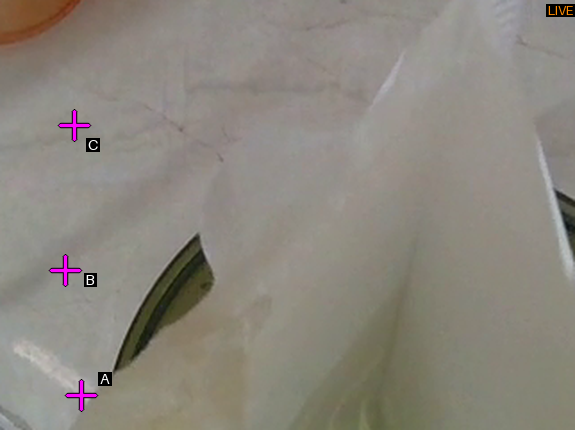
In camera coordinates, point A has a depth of 30.5 cm.
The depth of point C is 31.7 cm.
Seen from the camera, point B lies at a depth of 31.1 cm.
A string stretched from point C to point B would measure 6.5 cm.
